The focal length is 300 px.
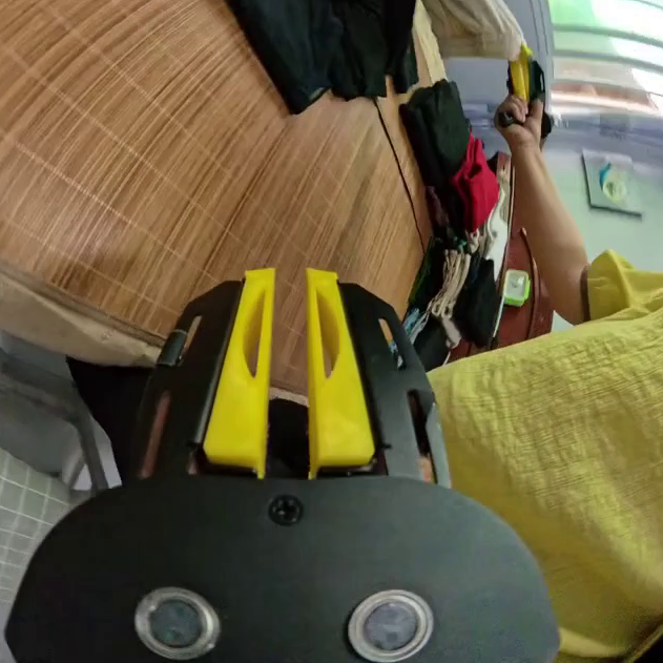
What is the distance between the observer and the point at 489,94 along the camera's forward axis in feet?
4.973

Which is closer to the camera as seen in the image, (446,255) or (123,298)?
(123,298)

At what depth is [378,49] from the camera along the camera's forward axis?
0.439 metres

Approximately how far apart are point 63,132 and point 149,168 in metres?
0.100

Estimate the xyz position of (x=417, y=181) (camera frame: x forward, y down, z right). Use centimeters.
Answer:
(89.9, -49.2, 30.8)

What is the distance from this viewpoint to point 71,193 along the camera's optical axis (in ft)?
0.586

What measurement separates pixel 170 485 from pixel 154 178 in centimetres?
31.1

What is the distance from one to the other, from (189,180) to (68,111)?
0.513ft

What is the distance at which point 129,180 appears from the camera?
0.222 meters

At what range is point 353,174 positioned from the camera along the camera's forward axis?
57.8 cm

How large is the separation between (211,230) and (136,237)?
3.96 inches

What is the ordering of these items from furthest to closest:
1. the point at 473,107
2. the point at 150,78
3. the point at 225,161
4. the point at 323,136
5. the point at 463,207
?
1. the point at 473,107
2. the point at 463,207
3. the point at 323,136
4. the point at 225,161
5. the point at 150,78

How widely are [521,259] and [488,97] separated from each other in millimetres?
1213

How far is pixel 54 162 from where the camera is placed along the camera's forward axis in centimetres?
15.5

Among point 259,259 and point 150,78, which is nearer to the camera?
point 150,78

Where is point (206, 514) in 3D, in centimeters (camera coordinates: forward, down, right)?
(4.9, 3.7, -2.2)

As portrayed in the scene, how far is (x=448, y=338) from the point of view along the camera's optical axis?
1.126m

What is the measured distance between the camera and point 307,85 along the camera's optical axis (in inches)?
13.99

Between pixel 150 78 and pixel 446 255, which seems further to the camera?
pixel 446 255

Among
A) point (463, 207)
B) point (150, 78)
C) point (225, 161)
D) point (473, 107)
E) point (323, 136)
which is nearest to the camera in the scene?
point (150, 78)

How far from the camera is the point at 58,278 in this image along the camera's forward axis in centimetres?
19.1

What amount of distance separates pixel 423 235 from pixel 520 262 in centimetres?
90.9

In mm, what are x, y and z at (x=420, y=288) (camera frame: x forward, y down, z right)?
(1137, -160, 354)
